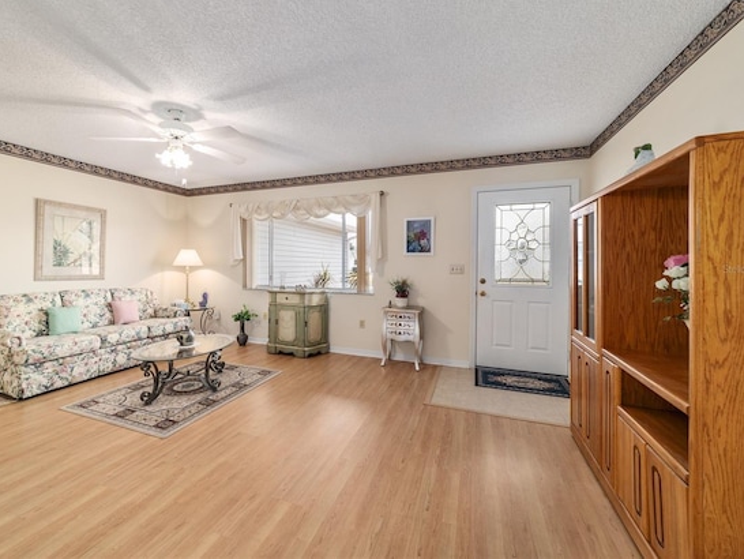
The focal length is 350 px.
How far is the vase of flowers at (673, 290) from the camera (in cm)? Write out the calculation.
Edge pixels: (671, 255), (670, 321)
Actual size ≈ 26.4 cm
Apparent size = √((671 - 670)² + (321 - 255)²) = 66 px
Depth = focal length × actual size / apparent size = 350 × 26.4 / 66 = 140.0 cm
